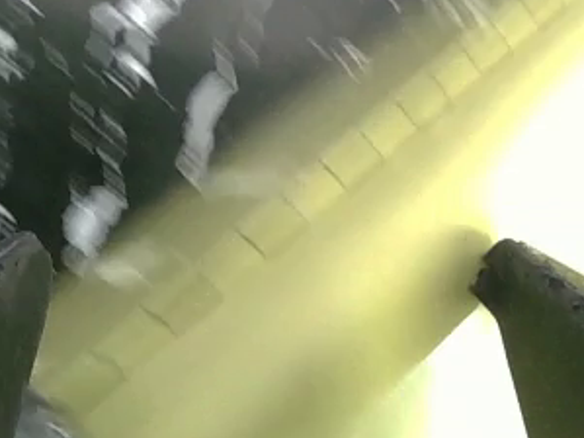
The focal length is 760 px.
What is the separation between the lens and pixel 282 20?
36.2cm

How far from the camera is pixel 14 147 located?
1.009ft

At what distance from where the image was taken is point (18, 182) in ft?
1.011

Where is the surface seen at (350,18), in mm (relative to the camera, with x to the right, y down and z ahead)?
(30, -101, 378)

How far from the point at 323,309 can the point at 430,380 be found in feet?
0.091

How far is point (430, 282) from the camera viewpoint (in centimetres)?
15.3

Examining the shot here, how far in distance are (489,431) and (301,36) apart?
24.7cm

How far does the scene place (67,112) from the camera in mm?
317

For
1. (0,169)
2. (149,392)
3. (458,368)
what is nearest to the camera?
(149,392)

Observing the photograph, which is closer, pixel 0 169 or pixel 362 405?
pixel 362 405

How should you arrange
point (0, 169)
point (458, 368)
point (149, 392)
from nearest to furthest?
point (149, 392)
point (458, 368)
point (0, 169)

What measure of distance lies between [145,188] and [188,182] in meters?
0.020

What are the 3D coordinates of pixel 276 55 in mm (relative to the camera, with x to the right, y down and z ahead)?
(-7, -78, 359)

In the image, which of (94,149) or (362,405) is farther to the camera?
(94,149)

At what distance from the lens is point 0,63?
30.7cm

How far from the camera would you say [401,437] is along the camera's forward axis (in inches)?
5.98

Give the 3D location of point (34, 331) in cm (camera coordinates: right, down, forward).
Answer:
(-4.7, 2.0, 14.1)

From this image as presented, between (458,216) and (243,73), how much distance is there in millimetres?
216

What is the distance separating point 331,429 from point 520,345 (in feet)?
0.126

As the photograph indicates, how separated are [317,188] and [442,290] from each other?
0.033 meters

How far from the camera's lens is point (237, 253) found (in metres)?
0.143

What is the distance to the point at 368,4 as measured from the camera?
38.2 centimetres
